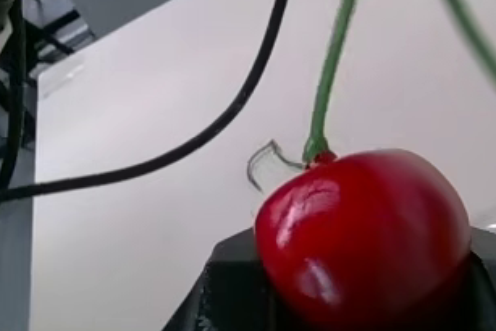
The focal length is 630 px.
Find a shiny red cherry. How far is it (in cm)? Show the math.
Location: (362, 246)
Endpoints: (267, 278), (466, 269)
Span in pixels = sqrt((466 - 267)^2 + (278 - 269)^2) = 199 px
Physical span: about 2.4 cm
Distance = focal length * physical span / span in pixels = 630 * 2.4 / 199 = 7.6 cm
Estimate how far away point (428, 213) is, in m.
0.074
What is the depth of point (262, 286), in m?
0.073
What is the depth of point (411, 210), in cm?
7.4
